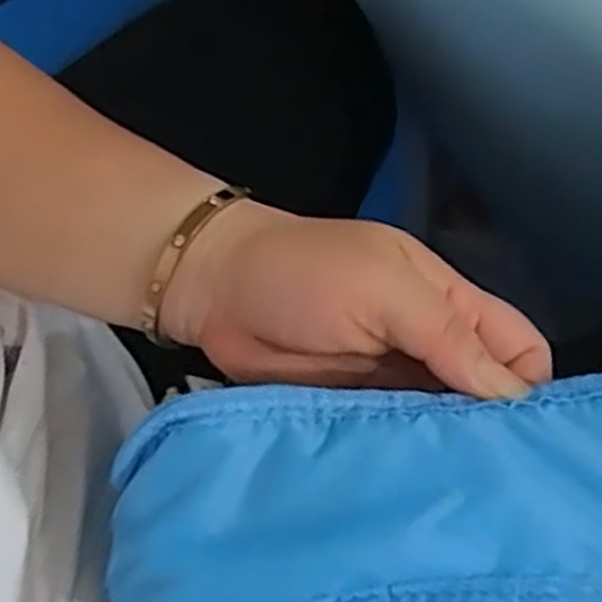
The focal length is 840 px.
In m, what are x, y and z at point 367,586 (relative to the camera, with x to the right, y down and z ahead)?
(0.020, 0.081, 0.249)

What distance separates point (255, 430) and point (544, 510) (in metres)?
0.089

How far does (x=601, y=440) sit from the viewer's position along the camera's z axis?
0.252 metres

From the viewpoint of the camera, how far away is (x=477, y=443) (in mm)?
253

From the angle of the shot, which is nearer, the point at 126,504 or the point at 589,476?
the point at 589,476

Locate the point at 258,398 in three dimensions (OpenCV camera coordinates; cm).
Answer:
(-1.2, 2.9, 26.3)

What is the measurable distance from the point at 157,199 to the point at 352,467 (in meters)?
0.117

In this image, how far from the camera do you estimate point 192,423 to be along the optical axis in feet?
0.853

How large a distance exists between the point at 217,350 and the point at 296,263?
4.8cm

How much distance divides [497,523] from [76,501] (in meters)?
0.166

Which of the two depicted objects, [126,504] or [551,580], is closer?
[551,580]

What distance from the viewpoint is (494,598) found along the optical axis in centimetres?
24.5

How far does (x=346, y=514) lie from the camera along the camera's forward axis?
25.1 cm

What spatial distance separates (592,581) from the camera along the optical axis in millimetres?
246

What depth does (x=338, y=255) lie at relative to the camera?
0.267 meters

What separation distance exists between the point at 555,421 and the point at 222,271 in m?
0.119

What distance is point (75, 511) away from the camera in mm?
336

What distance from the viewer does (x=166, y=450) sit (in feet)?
0.867

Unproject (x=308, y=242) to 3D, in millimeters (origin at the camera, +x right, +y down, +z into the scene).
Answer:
(3, -19, 273)
